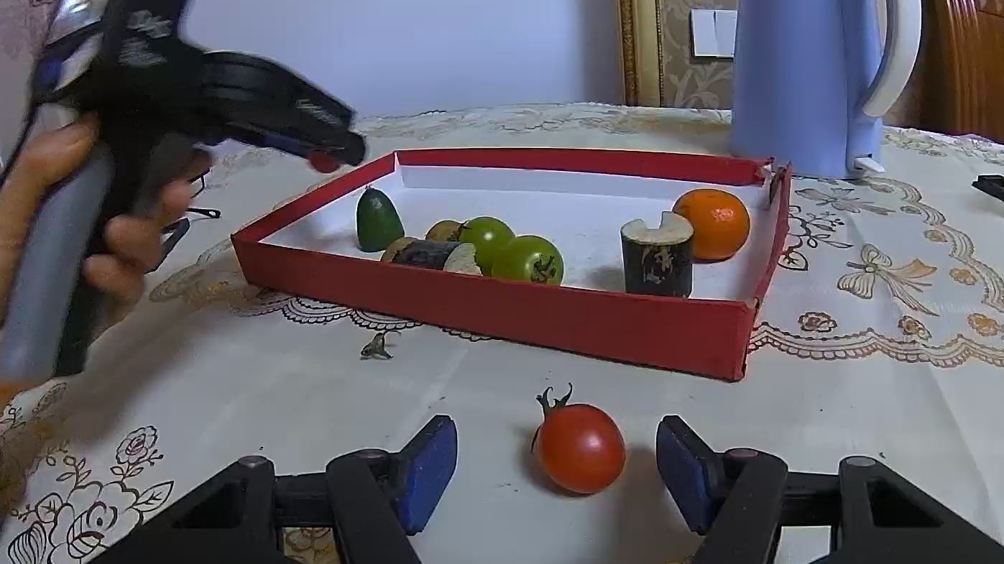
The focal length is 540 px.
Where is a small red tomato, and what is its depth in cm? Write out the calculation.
Pixel: (581, 450)
Endpoints: (544, 412), (613, 481)
Size in pixels = √((613 - 544)² + (481 - 412)²) = 98 px
True size ≈ 2.9 cm
Distance from the camera = focal length · true size / size in pixels = 540 · 2.9 / 98 = 16.0 cm
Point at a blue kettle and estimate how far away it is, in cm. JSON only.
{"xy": [816, 83], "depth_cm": 37.5}
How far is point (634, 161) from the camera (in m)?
0.366
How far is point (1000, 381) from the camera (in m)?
0.173
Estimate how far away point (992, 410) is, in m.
0.160
